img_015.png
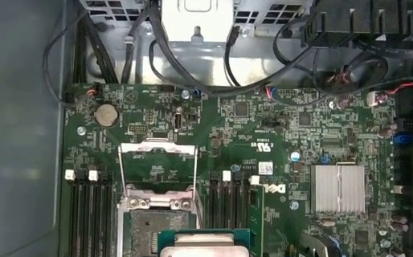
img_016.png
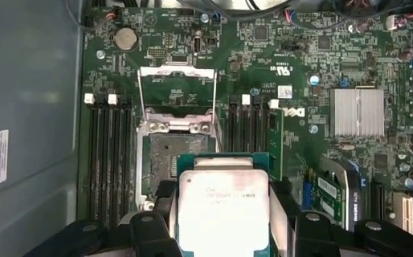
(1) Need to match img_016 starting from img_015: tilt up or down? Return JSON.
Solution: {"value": "down"}
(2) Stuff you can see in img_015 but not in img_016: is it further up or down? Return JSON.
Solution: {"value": "up"}
